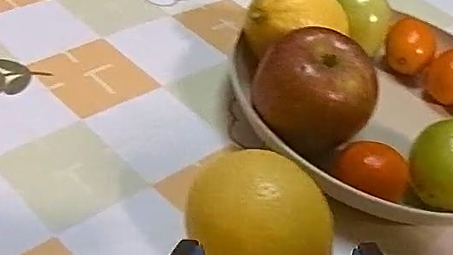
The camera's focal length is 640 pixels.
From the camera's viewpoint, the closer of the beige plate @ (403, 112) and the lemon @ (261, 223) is the lemon.
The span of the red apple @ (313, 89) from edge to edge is 59 millimetres.
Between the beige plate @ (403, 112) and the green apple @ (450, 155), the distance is 86 millimetres.
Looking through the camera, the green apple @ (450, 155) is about 305 millimetres away.
